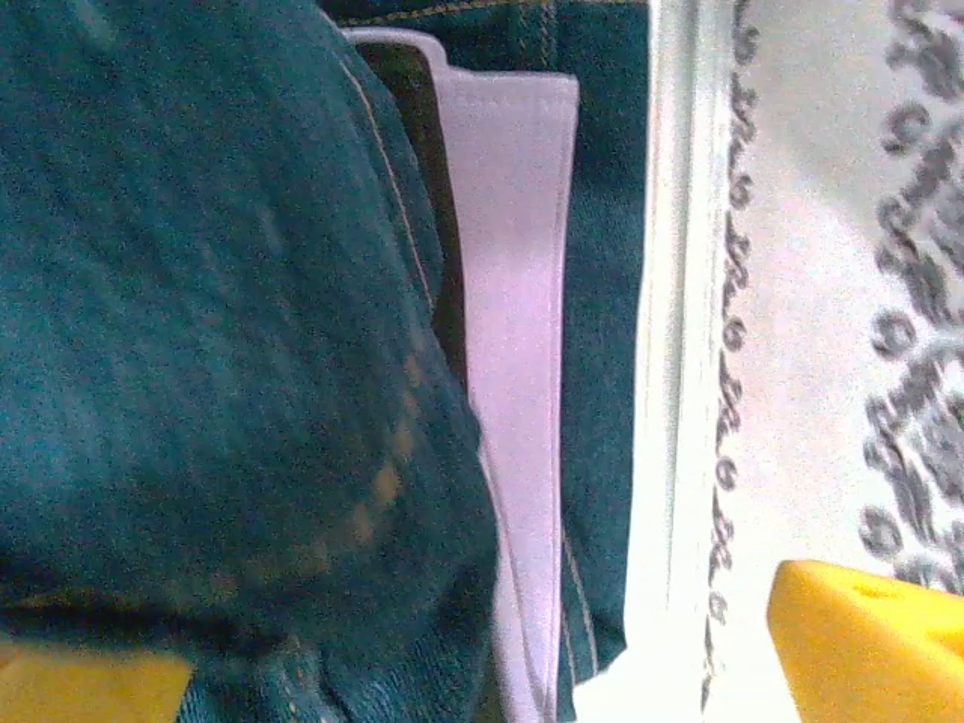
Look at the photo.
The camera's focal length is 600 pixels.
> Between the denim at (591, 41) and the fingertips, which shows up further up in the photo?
The denim at (591, 41) is further up in the photo.
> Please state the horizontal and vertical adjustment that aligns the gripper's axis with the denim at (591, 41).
2.8 centimeters to the right and 8.2 centimeters up to line up with the denim at (591, 41).
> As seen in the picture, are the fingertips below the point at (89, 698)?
No.
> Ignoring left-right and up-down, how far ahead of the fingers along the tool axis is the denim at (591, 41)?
I'd say 10.8 centimeters.
